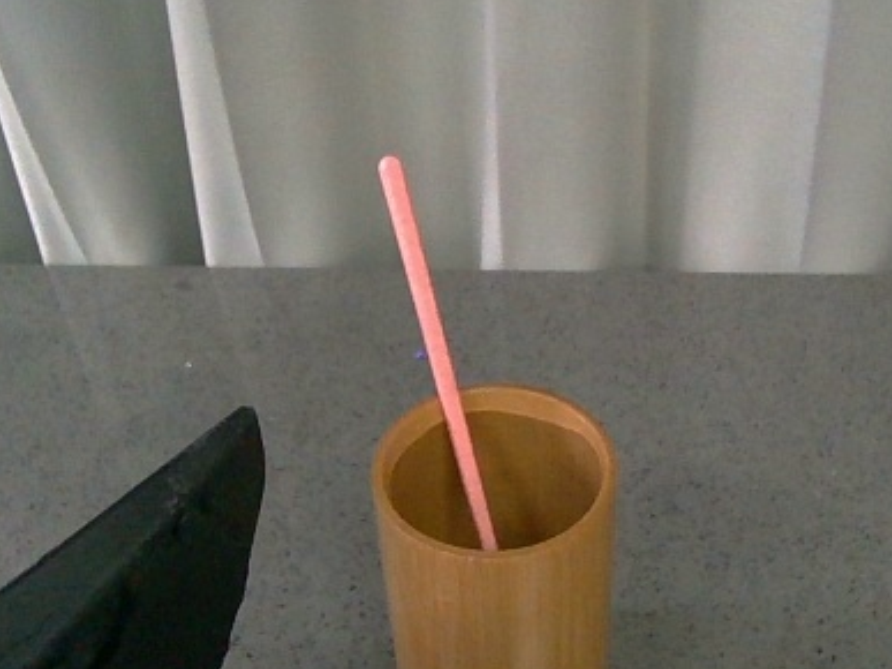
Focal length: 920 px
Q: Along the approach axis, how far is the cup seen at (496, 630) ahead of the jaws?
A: About 112 millimeters.
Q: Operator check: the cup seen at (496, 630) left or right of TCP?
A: Confirmed: left.
